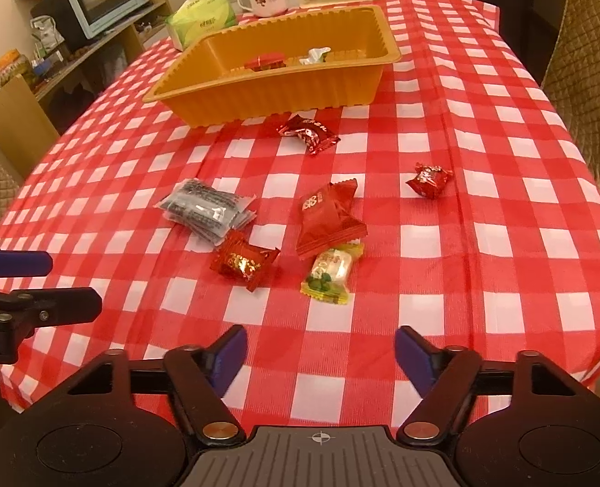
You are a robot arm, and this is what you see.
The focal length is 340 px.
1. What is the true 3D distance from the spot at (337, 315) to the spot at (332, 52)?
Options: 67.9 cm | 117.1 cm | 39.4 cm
39.4 cm
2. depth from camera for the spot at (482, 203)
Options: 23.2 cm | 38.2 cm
23.2 cm
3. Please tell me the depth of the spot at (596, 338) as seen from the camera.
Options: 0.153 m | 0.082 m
0.153 m
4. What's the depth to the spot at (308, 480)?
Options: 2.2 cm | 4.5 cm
4.5 cm
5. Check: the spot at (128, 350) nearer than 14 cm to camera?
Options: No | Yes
No
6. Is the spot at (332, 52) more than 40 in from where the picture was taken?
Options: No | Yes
No
